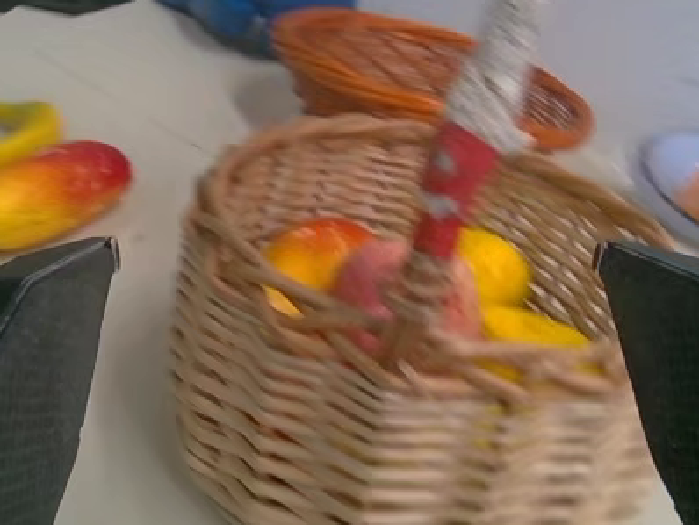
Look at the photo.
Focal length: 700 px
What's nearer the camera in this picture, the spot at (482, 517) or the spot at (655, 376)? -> the spot at (655, 376)
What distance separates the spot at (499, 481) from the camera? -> 21.4 centimetres
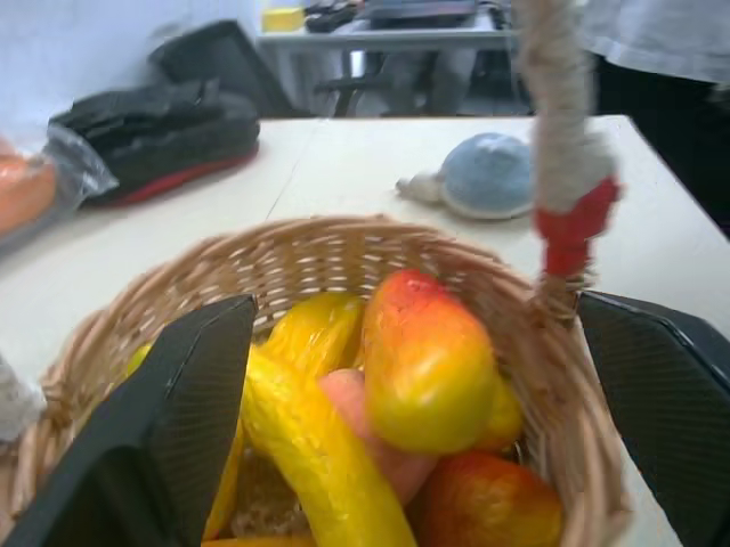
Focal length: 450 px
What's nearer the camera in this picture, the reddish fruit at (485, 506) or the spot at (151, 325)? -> the reddish fruit at (485, 506)
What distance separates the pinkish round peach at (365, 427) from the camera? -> 16.0 centimetres
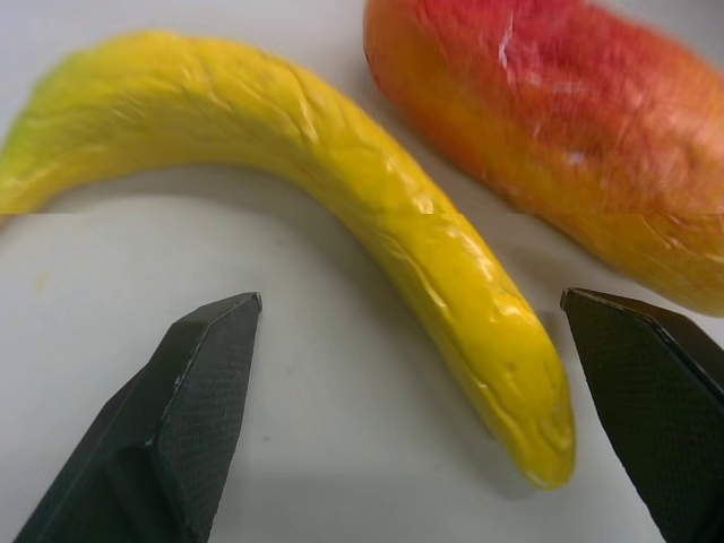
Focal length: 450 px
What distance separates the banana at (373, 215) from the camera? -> 9.1 centimetres
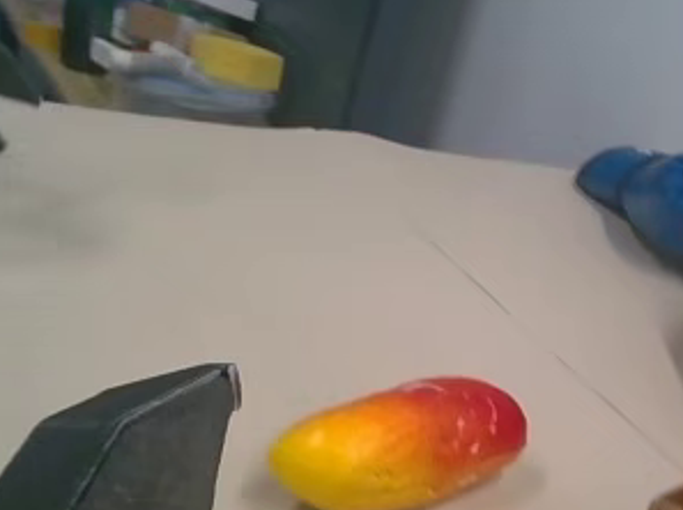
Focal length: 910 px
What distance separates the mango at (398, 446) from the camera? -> 32.2 centimetres
